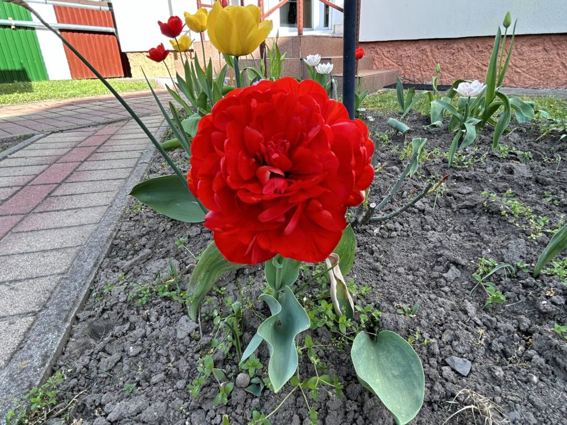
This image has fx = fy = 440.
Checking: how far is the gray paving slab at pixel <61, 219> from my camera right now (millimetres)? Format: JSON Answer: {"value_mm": 869}
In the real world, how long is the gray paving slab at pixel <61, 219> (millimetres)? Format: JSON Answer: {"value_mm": 190}
